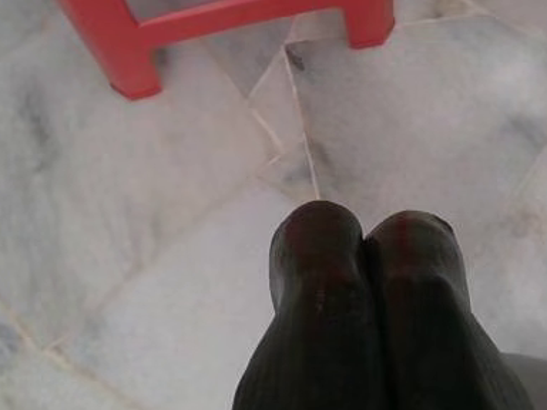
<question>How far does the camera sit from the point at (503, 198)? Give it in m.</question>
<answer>0.641 m.</answer>
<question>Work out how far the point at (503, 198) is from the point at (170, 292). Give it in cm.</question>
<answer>39.5 cm.</answer>
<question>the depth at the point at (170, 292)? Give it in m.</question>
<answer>0.669 m.</answer>
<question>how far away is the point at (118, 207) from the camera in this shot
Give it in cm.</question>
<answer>69.0 cm.</answer>
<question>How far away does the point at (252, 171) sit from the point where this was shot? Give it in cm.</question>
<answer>67.7 cm.</answer>
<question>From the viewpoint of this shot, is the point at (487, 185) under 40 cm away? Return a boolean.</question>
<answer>False</answer>
